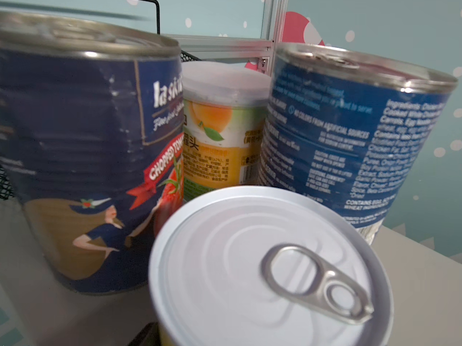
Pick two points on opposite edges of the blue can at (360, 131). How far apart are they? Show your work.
Physical span ≈ 7.4 cm
Endpoints: (272, 84), (414, 161)
Span in pixels = √((414 − 272)² + (161 − 84)²) = 162 px
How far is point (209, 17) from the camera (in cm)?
44.4
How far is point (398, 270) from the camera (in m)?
0.169
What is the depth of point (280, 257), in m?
0.079
